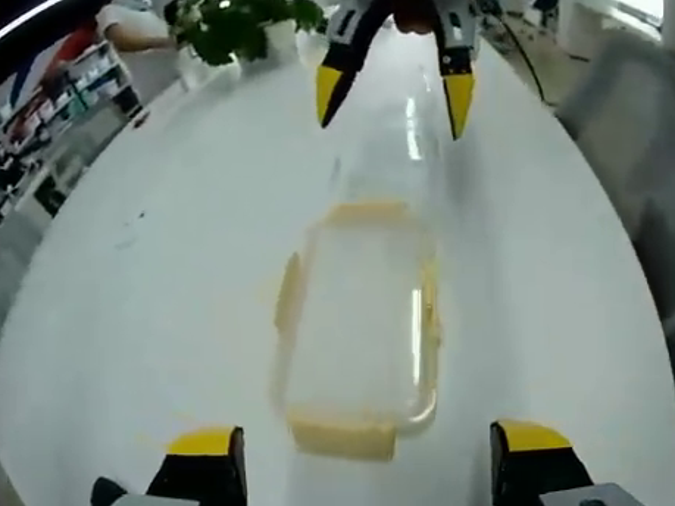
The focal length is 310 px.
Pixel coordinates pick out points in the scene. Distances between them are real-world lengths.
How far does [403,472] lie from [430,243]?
17.0 centimetres

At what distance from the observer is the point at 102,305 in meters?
0.31

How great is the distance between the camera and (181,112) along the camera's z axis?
2.235ft

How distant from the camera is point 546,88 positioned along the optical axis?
5.903ft

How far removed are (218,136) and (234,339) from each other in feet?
1.28

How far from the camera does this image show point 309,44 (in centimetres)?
77.4

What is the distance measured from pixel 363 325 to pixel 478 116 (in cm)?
30.8

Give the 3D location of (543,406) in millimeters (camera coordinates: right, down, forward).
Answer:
(127, 94, 145)

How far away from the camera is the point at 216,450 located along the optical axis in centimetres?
7.4

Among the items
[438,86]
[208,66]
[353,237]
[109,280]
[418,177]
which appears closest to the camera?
[353,237]

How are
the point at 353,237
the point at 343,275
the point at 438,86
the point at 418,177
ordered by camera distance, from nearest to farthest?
the point at 343,275 → the point at 353,237 → the point at 418,177 → the point at 438,86

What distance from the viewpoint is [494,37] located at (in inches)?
99.64

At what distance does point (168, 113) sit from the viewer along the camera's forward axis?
0.73 meters

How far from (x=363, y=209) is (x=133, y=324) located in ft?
0.88

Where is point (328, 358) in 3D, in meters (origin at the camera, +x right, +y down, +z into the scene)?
(-0.007, 0.071, 0.205)

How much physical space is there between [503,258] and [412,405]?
13.1cm

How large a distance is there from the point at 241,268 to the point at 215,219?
9.2 cm

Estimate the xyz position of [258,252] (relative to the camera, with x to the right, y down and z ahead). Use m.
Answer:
(-0.074, -0.002, 0.284)

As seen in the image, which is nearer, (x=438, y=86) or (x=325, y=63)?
(x=325, y=63)

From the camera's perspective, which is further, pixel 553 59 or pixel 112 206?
pixel 553 59

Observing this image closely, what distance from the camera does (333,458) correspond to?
0.16m

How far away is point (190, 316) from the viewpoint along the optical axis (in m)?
0.26
